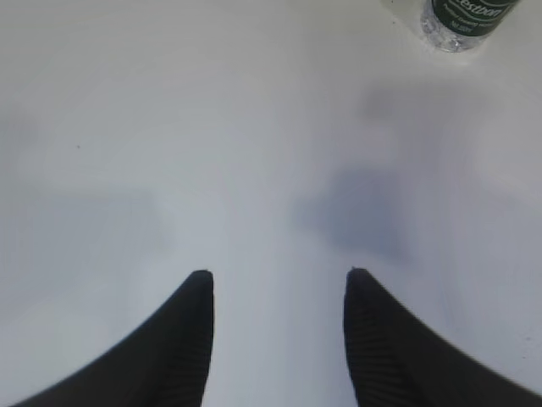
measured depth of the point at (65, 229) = 30 centimetres.
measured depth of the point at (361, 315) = 10 centimetres.
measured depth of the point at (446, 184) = 32 centimetres.
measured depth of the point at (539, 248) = 31 centimetres.
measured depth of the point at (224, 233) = 31 centimetres.
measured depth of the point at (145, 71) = 34 centimetres.
